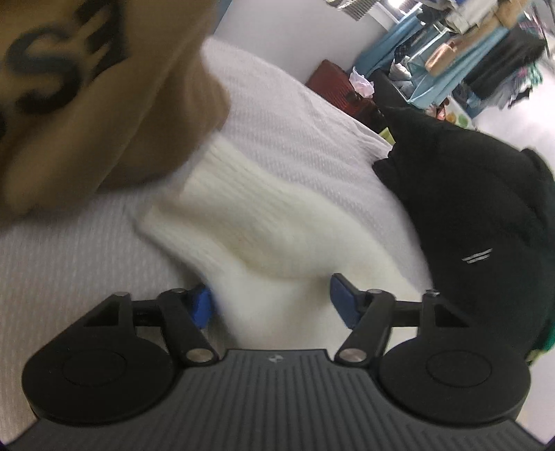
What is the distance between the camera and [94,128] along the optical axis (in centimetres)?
7.0

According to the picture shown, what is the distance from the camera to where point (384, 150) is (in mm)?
342

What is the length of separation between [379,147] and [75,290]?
0.373 meters

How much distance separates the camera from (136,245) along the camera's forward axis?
107 millimetres

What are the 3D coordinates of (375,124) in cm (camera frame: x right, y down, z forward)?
(53.3, -51.4, 127.3)

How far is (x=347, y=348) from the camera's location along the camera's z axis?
6.3cm

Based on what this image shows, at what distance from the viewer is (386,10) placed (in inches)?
42.72

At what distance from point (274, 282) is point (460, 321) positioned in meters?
0.091

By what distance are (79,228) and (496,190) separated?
1.077ft

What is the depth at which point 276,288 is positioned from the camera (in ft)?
0.425

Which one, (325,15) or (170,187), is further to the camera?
(325,15)

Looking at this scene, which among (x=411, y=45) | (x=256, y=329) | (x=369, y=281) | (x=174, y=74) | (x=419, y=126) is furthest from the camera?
(x=411, y=45)

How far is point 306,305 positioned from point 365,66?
180.6 cm

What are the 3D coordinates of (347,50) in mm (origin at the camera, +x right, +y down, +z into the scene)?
(482, -1163, 1459)

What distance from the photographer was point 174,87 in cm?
9.4

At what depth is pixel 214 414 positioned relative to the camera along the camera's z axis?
40mm

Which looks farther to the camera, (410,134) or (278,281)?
(410,134)

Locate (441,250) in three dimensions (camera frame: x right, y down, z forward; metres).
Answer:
(0.176, 0.035, 0.236)

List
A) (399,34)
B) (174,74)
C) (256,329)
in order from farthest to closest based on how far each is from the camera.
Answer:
(399,34), (256,329), (174,74)

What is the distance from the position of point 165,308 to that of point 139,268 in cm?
3.3

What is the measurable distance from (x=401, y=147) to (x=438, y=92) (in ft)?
3.101

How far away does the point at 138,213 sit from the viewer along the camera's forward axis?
0.116 meters

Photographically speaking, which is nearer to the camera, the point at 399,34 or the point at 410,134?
the point at 410,134
